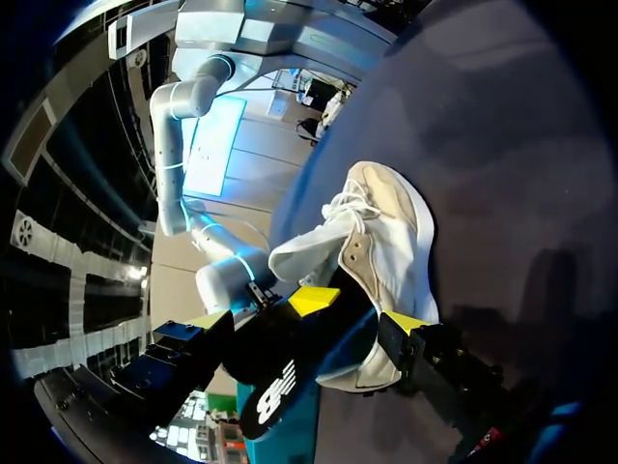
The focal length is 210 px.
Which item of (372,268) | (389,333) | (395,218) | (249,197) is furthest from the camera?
(249,197)

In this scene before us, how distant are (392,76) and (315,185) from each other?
0.372 metres

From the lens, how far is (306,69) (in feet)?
2.138

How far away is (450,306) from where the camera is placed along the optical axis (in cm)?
15.7

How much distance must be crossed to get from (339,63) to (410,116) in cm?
58.4

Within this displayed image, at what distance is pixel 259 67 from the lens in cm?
52.6

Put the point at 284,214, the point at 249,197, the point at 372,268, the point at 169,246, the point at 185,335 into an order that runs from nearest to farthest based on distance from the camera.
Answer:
1. the point at 185,335
2. the point at 372,268
3. the point at 284,214
4. the point at 169,246
5. the point at 249,197

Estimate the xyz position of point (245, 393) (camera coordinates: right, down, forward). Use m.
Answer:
(-0.218, 0.557, 0.543)

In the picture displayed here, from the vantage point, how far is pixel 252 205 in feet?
7.509

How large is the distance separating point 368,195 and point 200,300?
229.0 centimetres

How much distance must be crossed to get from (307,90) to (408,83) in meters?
2.455

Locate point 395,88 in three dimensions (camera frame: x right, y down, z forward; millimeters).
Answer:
(164, -275, 278)

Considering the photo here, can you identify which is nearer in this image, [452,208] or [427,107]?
[452,208]

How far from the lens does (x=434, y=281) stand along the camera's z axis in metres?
0.185

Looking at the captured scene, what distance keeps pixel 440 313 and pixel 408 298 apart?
0.179 feet

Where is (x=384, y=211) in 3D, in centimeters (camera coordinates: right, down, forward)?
(8.0, -2.7, 20.0)

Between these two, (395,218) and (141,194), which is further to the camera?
(141,194)

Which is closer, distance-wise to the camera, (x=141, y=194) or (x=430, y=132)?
(x=430, y=132)

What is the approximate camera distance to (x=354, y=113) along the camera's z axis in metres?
0.419

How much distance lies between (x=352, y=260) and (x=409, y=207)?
93mm

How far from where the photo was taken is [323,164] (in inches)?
21.55

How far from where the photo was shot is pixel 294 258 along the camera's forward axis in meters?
0.184

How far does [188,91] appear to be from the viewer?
1.195ft
